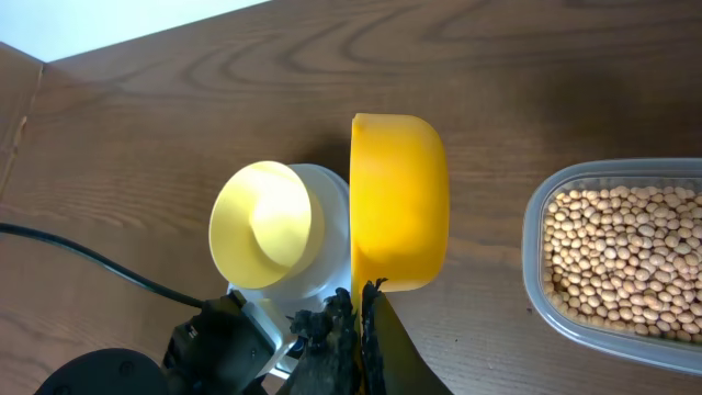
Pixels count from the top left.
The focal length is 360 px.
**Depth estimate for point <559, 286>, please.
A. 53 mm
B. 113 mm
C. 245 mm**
C

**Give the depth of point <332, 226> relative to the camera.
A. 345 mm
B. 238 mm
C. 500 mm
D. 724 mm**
A

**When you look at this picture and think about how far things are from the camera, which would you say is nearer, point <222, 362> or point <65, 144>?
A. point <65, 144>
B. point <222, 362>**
B

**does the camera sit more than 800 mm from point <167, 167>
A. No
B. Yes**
A

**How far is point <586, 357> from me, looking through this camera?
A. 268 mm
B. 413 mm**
A

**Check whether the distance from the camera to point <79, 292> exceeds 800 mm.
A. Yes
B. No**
B

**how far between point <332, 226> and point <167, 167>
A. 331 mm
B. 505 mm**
A

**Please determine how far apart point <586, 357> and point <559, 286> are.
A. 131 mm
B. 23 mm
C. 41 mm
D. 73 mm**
D

